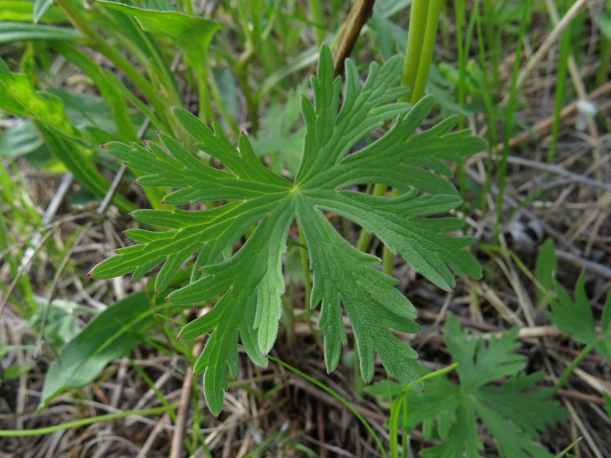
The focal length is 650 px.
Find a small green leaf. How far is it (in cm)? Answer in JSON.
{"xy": [103, 343], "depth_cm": 21.8}
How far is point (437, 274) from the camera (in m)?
0.164
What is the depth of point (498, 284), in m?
0.253
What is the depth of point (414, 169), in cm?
17.5
